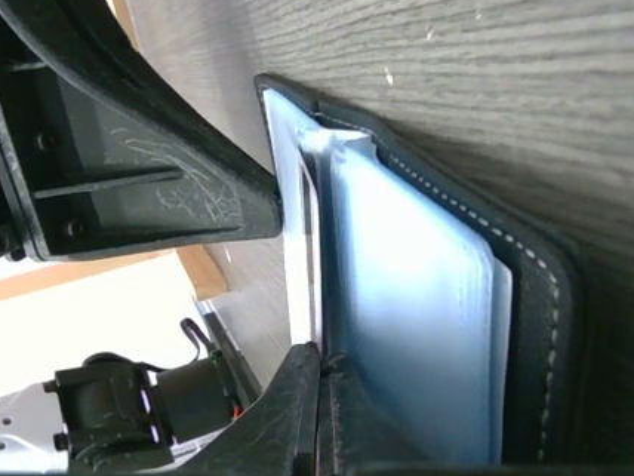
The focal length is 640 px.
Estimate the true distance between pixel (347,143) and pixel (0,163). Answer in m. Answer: 0.126
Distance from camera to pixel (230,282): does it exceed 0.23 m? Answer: Yes
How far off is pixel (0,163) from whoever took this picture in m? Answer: 0.203
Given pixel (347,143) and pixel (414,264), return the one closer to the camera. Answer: pixel (414,264)
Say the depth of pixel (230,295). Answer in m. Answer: 0.470
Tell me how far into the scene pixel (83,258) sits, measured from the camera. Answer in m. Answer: 0.214
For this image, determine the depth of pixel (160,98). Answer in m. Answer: 0.206
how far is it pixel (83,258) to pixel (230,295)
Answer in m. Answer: 0.260
